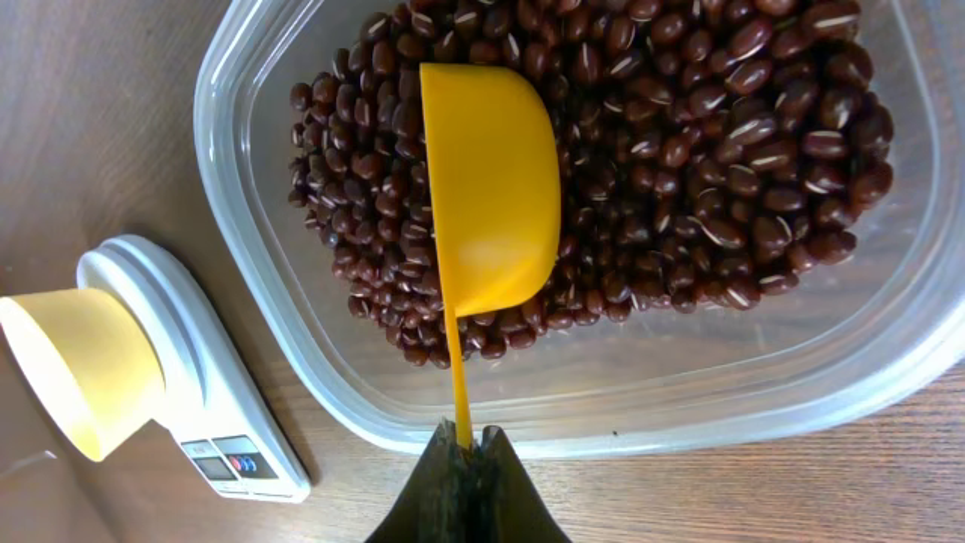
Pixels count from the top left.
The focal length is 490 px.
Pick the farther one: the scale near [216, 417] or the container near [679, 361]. the scale
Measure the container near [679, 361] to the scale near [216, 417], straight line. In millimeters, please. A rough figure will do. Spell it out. three hundred fourteen millimetres
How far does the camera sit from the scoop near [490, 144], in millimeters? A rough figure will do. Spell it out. one hundred one millimetres
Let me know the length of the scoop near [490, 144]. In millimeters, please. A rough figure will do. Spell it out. fifty-three millimetres
